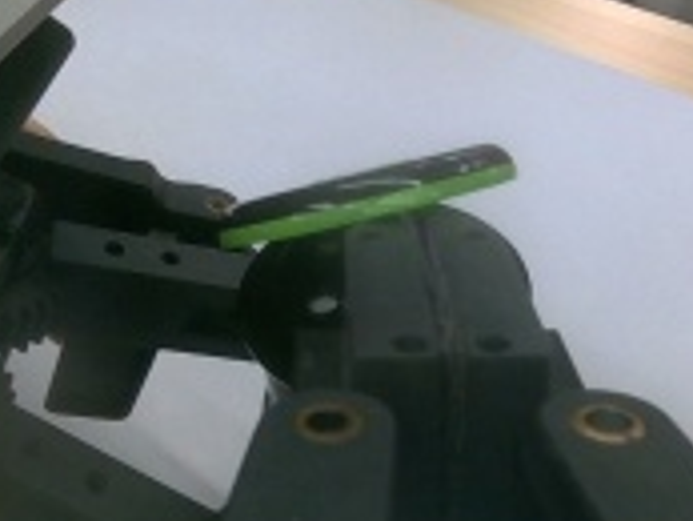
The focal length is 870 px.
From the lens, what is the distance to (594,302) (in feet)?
0.878

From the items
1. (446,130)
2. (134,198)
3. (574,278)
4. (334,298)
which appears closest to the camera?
(334,298)

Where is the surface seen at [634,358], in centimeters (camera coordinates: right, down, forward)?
(8.2, 2.8, 25.0)

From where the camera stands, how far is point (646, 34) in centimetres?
43.9

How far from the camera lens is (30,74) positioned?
90 mm

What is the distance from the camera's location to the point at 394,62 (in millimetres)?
380

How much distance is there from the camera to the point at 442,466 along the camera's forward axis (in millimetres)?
102

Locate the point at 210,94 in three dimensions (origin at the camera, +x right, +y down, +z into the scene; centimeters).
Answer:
(-5.7, -7.0, 36.2)

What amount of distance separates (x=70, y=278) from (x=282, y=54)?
26.0 centimetres

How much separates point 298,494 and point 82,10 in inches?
15.55

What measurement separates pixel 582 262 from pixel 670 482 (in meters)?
0.208

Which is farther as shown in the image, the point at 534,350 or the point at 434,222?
the point at 434,222

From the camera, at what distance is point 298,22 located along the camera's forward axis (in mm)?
410

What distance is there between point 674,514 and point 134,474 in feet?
0.206

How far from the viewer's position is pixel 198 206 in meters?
0.170

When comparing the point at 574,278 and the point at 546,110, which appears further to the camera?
the point at 546,110

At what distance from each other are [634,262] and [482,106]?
102mm

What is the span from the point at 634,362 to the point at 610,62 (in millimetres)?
218

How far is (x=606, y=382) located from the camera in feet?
0.799

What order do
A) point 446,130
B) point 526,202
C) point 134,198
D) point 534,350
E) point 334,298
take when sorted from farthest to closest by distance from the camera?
point 446,130
point 526,202
point 134,198
point 334,298
point 534,350

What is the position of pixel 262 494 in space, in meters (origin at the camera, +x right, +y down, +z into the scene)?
(-0.007, 0.020, 0.076)

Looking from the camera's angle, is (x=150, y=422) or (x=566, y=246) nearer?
(x=150, y=422)

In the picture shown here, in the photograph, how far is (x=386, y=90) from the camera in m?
0.361
